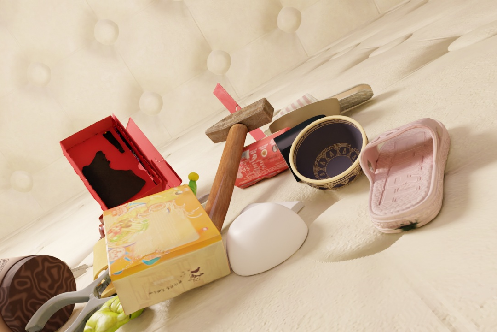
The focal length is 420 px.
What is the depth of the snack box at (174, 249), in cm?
60.9
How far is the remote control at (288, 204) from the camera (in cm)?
66.1
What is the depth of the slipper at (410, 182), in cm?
51.0
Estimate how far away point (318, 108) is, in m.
0.945
